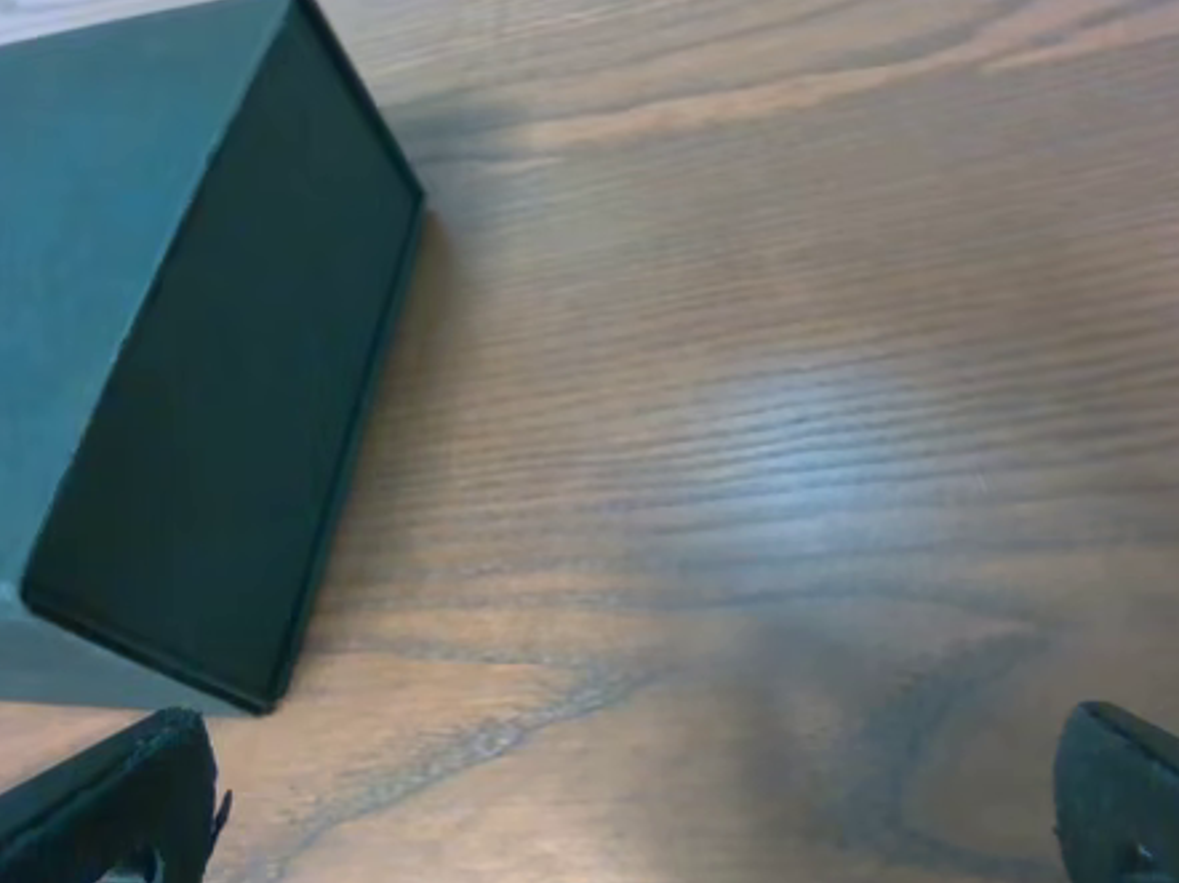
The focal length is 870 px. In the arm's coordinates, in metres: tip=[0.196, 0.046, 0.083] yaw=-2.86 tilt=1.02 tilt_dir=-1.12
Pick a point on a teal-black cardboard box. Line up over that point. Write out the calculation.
Teal-black cardboard box: at (100, 209)
Going straight down, the gripper lands at: (747, 879)
Offset right in the image: about -0.129 m
Offset up in the image: about 0.136 m
Image right, in the arm's axes = (cos(yaw), sin(yaw)) = (cos(-2.86), sin(-2.86)) = (-0.961, -0.278)
Image up, in the arm's axes = (-sin(yaw), cos(yaw)) = (0.278, -0.961)
Move = offset right * image right + offset up * image up = -0.129 * (-0.961, -0.278) + 0.136 * (0.278, -0.961) = (0.162, -0.095) m
Goal = tip + move = (0.196, 0.046) + (0.162, -0.095) = (0.358, -0.049) m
Distance to move = sqrt(0.162^2 + (-0.095)^2) = 0.188 m
Already lined up (within 0.02 m)? 0.188 >= 0.02, so no
